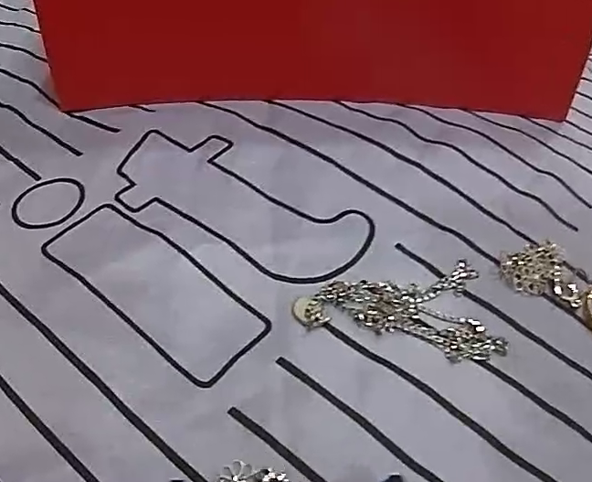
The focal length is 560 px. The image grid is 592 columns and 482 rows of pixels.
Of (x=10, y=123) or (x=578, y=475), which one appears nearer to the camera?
(x=578, y=475)

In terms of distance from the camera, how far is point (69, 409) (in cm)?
13.0

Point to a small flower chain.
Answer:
(539, 269)

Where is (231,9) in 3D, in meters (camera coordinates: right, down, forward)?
(-0.023, -0.088, 0.199)

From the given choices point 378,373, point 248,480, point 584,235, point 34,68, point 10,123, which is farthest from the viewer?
point 34,68

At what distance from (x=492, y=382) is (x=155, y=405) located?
0.089m

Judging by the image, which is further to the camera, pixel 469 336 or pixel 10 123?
pixel 10 123

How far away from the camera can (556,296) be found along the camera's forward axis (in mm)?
164

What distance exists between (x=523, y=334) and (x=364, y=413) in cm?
5.6

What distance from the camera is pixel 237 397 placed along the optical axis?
13.6 cm

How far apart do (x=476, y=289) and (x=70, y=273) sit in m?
0.123

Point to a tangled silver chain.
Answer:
(400, 311)

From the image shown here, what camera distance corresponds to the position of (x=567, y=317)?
15.9 centimetres

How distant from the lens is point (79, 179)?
0.624ft

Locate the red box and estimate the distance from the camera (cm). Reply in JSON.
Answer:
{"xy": [319, 26], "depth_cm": 20.6}

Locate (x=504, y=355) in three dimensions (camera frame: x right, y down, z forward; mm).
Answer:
(59, 30, 148)

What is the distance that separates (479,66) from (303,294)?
129mm

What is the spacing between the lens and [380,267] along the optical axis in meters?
0.168

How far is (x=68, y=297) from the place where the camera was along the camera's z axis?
0.154 meters

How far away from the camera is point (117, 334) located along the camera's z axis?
14.6 cm
